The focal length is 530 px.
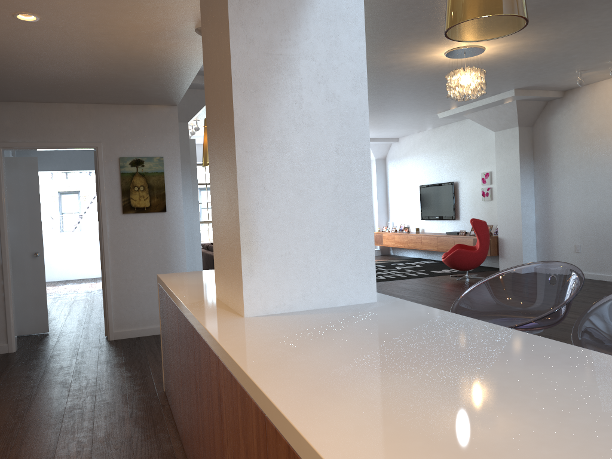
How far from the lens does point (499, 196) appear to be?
963 cm

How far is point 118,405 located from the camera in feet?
12.0

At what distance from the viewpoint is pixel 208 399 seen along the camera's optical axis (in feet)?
6.60

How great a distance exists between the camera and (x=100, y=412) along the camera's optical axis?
11.6 feet

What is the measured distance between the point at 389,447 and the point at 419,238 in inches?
443

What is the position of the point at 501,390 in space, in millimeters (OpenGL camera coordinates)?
(432, -356, -1171)

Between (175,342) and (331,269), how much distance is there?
1.22m

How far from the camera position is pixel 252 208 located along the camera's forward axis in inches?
84.1

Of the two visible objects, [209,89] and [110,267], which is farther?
[110,267]

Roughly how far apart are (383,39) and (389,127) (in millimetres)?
6073

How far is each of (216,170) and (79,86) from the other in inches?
118

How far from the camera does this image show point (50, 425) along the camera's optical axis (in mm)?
3344

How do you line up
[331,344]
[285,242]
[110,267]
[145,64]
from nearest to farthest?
[331,344] → [285,242] → [145,64] → [110,267]

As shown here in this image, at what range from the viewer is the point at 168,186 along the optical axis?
5.83 metres

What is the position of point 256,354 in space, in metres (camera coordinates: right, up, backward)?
(-0.15, -0.37, -1.57)

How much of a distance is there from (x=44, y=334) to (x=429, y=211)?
8583 millimetres

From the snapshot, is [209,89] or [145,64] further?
[145,64]

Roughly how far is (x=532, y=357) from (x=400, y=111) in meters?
8.65

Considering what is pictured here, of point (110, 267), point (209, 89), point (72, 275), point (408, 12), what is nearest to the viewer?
point (209, 89)

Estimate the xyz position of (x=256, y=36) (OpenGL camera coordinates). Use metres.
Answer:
(-0.20, 0.77, -2.13)

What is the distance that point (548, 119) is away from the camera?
886 centimetres

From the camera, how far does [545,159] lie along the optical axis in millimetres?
8967

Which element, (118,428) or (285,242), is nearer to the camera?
(285,242)
